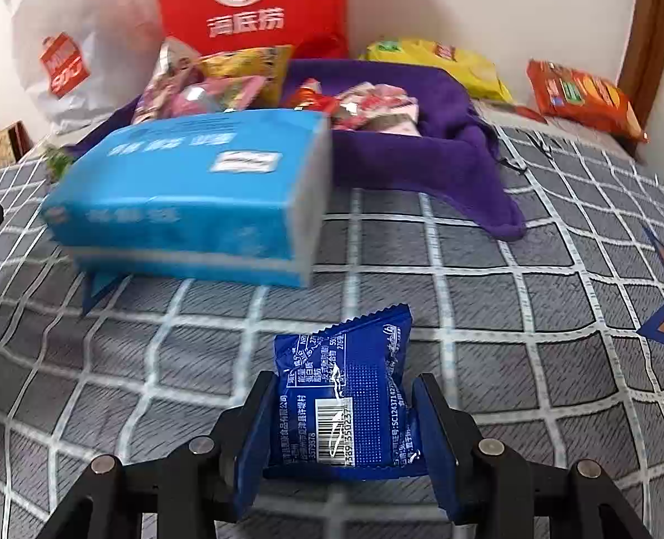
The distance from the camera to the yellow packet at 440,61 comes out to 13.4 inches.
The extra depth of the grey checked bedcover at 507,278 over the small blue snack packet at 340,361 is 1.9 inches.
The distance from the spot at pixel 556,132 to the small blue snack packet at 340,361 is 14.4 inches.
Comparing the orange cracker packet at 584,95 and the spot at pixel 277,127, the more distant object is the orange cracker packet at 584,95.
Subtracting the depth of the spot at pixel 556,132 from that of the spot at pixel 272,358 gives -6.6 inches.
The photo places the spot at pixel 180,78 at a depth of 9.5 inches.
